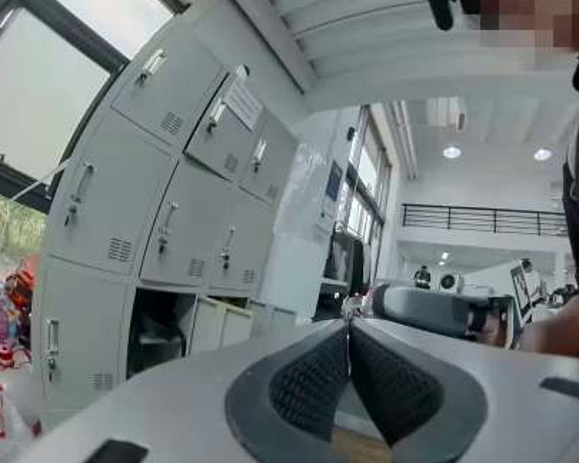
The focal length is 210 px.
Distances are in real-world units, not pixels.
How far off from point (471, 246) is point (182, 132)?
6.163 m

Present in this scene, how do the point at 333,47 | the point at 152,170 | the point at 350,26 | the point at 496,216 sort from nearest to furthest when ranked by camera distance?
the point at 152,170, the point at 350,26, the point at 333,47, the point at 496,216

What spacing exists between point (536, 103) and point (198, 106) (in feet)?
17.718

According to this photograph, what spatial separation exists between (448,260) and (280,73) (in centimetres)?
609.6

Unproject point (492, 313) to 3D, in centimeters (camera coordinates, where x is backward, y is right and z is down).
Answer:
(-13.2, 17.5, 7.9)

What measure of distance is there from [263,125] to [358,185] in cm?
305.5

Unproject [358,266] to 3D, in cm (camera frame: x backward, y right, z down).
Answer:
(-265.4, 86.5, 46.2)

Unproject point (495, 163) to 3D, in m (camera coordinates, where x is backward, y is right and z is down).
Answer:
(-3.802, 5.258, -1.797)

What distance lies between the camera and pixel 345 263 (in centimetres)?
253.2

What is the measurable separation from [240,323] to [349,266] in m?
1.899

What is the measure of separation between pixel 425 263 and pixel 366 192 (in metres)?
3.311

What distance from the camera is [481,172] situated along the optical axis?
420.9 centimetres

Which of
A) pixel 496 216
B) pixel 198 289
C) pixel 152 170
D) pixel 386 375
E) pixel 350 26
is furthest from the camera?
pixel 496 216

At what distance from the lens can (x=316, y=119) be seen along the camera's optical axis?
7.222 ft

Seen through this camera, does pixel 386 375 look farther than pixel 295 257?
No

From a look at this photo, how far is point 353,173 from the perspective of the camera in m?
3.423

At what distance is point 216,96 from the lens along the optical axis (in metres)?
0.819

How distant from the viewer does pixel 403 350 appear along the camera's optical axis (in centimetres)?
7.1

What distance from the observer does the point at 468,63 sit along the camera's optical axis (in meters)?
0.998

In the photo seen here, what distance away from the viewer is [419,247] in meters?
5.299

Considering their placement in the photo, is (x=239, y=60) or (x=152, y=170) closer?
(x=152, y=170)

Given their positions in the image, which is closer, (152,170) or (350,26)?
(152,170)

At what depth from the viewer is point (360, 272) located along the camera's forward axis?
2.699 m
